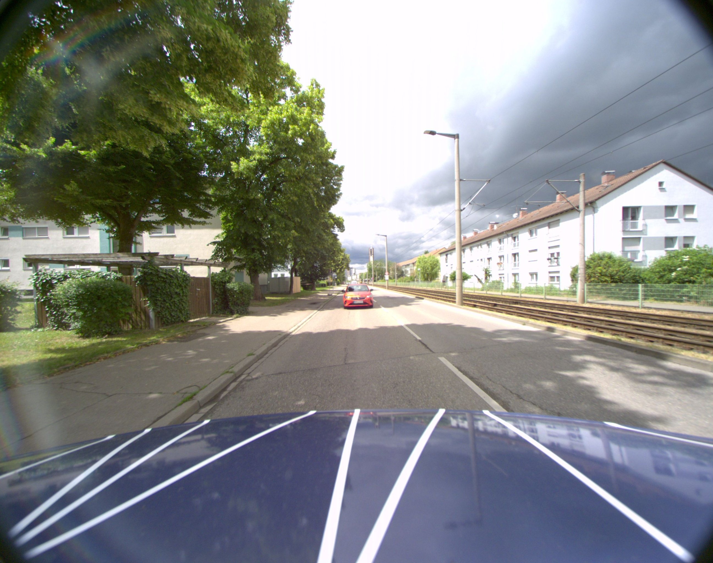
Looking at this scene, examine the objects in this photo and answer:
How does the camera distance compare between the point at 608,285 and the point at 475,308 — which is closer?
the point at 475,308

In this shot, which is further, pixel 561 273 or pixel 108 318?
pixel 561 273

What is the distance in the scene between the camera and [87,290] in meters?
6.29

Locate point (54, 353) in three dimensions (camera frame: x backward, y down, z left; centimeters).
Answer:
(-556, 154, 675)

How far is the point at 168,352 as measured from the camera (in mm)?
5956

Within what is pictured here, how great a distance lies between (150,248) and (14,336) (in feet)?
53.0

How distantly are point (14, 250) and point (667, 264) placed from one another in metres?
46.8

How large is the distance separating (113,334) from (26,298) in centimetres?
348

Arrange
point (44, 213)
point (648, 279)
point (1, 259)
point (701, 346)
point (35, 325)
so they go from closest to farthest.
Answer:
point (701, 346), point (35, 325), point (44, 213), point (648, 279), point (1, 259)

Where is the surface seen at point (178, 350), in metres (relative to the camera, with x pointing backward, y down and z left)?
(-6.11, 1.60, 4.38)

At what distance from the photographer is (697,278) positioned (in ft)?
38.7

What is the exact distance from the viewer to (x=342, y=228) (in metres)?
41.8

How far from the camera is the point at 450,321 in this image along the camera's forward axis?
32.5 ft

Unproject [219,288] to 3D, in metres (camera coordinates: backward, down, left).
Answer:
(-11.17, 0.18, 6.16)

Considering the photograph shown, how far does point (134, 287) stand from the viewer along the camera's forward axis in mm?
7435

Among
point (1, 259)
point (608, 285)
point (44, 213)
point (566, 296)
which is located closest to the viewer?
point (44, 213)

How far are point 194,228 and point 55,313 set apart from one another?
15.3 metres

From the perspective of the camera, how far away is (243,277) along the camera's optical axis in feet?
78.7

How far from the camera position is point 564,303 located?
15.5 meters

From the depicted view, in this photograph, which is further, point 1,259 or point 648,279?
point 1,259

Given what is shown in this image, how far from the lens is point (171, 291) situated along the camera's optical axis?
26.5ft

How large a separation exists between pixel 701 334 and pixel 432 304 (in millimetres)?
10508

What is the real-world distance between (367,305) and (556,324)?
29.2 ft
